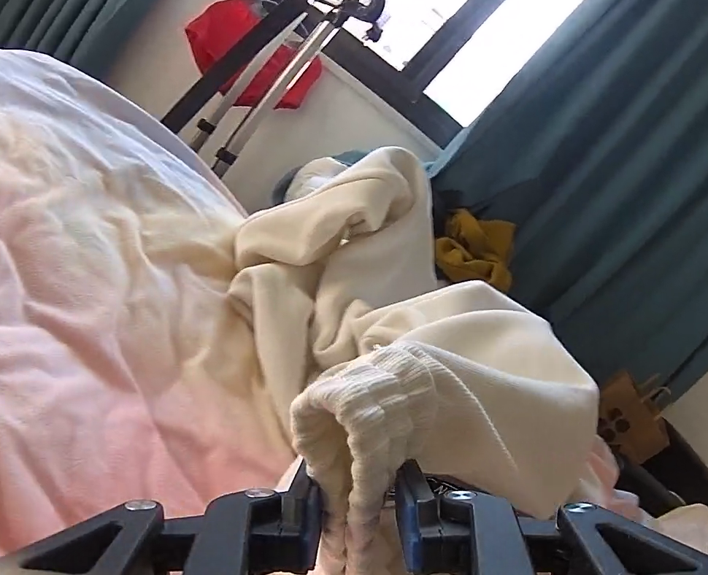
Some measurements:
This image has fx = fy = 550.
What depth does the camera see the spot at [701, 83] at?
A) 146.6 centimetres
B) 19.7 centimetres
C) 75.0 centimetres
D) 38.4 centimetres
A

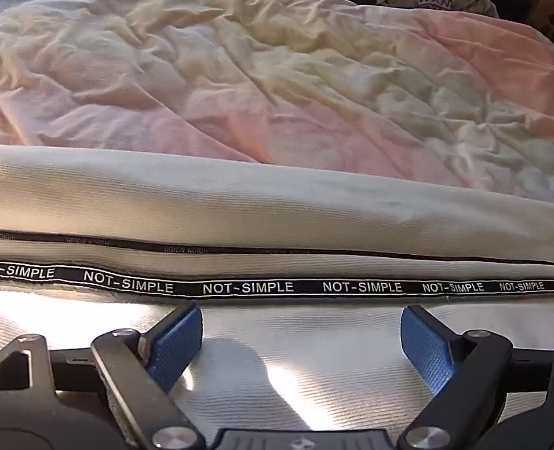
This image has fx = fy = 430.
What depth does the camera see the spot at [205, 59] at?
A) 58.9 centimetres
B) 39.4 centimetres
B

